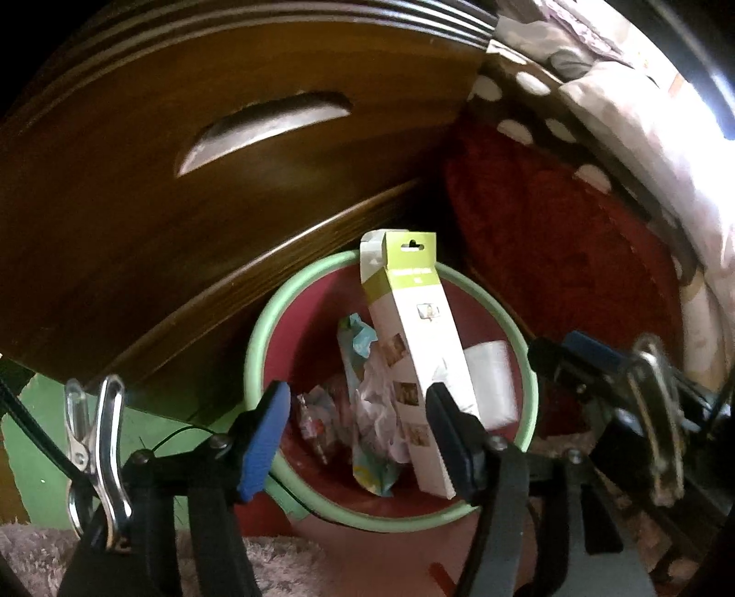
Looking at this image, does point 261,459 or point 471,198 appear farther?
point 471,198

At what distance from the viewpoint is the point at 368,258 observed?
0.808 feet

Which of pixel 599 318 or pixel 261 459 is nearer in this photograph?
pixel 261 459

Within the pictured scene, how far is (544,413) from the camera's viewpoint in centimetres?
33.3

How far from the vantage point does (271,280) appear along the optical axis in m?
0.229

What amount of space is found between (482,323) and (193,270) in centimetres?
26.4

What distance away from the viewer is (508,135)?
19.8cm

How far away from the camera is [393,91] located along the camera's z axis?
0.463ft

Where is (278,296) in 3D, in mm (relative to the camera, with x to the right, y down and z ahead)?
(-66, -12, 224)

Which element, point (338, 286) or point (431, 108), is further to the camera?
point (338, 286)

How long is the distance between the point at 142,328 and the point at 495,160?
13.38 inches

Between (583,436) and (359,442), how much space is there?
318 mm

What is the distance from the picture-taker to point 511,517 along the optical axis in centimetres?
4.2

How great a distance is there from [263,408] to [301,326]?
17.4 centimetres

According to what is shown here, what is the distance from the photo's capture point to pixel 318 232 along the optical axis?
0.735ft

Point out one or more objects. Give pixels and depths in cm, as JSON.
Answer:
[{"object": "dark wooden cabinet", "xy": [230, 193], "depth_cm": 13.2}, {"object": "tall white-and-green box", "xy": [414, 349], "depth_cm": 20.8}, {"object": "green-rimmed bin", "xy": [257, 331], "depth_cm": 21.1}]

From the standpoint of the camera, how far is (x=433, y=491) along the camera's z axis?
18.1 centimetres

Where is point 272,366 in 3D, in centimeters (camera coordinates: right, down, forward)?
(-7.8, 5.0, 24.2)
